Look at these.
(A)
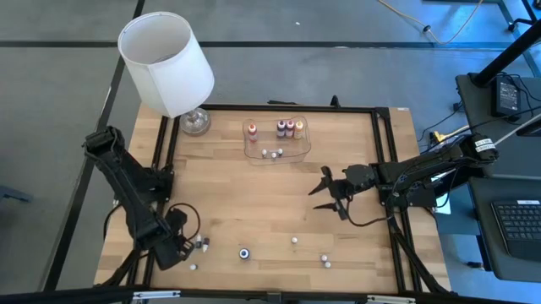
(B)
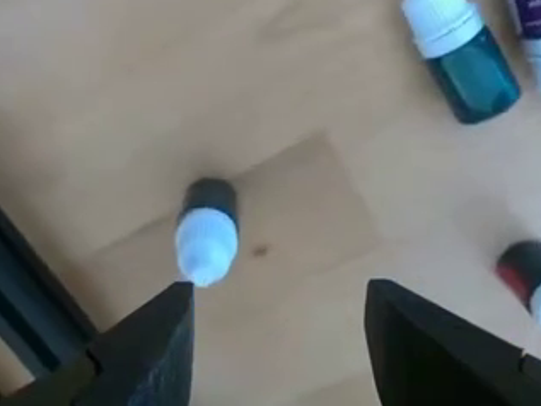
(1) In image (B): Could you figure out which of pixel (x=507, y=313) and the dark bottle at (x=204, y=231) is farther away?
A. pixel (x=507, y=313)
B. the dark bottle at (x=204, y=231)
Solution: A
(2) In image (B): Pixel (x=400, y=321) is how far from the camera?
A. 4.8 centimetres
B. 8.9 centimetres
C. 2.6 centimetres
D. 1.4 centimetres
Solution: B
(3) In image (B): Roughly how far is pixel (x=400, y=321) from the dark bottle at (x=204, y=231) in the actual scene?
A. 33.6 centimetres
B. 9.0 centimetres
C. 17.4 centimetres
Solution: B
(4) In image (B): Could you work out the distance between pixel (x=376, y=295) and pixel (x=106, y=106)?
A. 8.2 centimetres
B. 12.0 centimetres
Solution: B
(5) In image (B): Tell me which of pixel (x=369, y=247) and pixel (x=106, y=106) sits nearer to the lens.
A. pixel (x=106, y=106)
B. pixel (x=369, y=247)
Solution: A
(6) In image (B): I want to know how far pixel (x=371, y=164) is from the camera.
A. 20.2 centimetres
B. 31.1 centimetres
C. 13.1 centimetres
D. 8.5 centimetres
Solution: A
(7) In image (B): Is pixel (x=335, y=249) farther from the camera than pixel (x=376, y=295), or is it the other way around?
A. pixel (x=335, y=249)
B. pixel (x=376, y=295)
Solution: A
